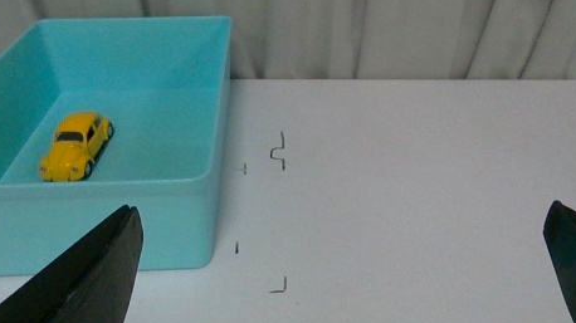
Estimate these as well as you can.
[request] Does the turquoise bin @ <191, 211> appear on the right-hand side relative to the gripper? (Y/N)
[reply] N
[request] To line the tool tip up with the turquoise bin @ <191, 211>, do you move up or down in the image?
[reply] down
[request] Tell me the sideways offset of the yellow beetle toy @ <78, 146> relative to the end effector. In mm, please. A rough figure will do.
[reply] left: 216 mm
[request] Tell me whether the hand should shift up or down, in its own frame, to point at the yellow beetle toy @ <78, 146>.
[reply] down
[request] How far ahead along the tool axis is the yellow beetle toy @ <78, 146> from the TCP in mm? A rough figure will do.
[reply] 328 mm
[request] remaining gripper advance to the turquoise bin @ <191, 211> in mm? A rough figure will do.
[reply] 199 mm
